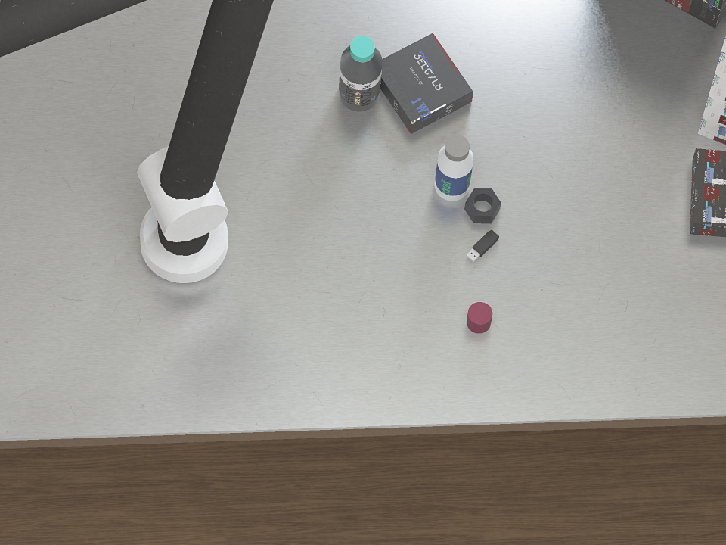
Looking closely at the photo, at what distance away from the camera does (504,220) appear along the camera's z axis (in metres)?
4.129

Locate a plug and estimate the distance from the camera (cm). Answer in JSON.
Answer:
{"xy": [482, 245], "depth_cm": 410.5}

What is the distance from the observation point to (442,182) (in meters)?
4.102

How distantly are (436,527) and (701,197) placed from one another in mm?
1002

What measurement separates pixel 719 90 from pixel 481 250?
1.152 feet

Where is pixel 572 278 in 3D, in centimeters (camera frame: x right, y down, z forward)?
(25.8, 0.8, 410.0)

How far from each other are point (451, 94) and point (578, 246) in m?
0.250

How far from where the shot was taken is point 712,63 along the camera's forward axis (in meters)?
4.231

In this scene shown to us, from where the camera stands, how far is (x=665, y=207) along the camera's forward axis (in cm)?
414.5

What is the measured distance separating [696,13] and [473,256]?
448 mm

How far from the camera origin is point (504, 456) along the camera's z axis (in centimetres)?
499.3

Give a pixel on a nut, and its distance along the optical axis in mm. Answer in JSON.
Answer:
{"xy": [485, 197], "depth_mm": 4129}

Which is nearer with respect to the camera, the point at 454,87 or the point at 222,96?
the point at 222,96

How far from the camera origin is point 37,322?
13.289 feet

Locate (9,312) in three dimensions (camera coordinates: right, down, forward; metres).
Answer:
(-0.430, 0.049, 4.054)

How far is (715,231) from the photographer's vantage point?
13.507 ft

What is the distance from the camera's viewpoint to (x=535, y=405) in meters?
4.030

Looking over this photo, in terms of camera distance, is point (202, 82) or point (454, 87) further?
point (454, 87)

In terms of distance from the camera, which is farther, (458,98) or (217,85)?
(458,98)
